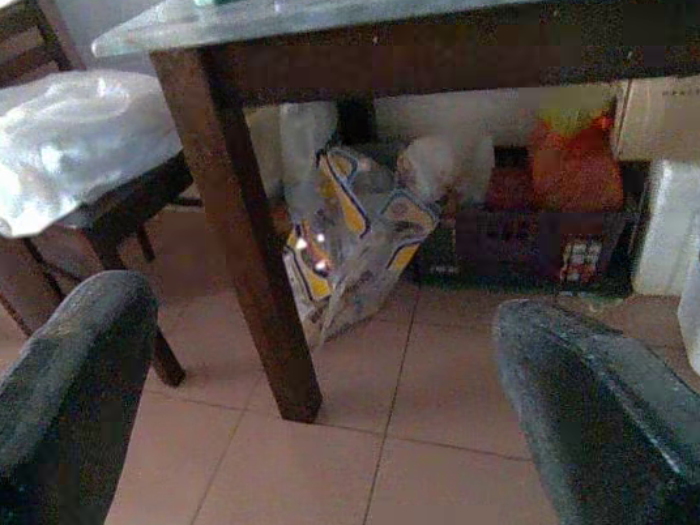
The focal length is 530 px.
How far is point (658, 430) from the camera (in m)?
0.06
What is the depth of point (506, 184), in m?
1.01
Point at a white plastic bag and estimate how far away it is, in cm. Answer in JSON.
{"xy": [43, 145], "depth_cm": 82.4}
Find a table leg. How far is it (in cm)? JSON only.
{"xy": [212, 126], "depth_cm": 57.7}
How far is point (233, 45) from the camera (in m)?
0.52
